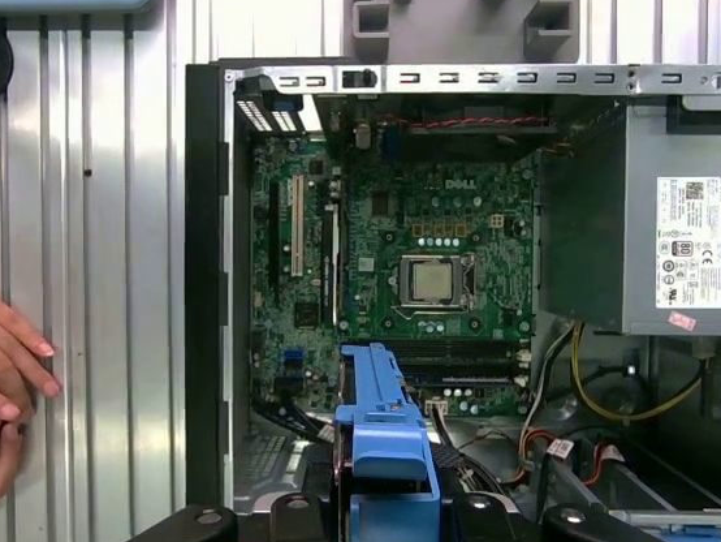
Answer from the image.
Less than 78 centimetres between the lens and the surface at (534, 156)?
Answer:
yep
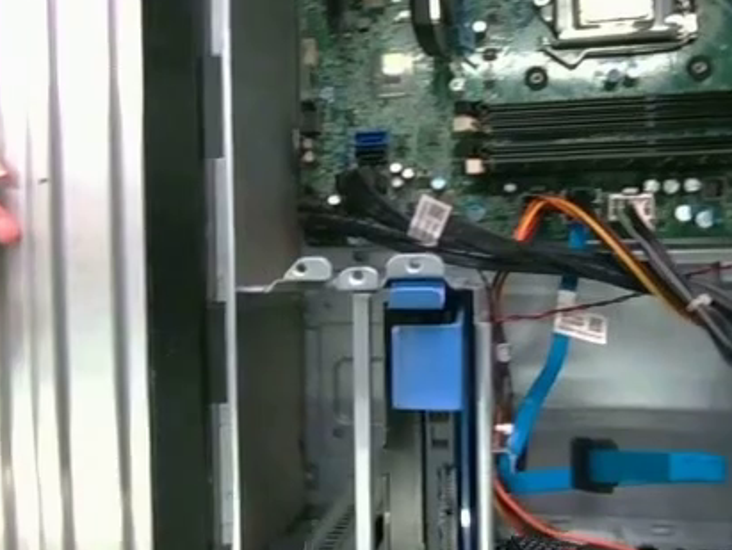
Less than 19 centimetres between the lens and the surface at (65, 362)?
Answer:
nope
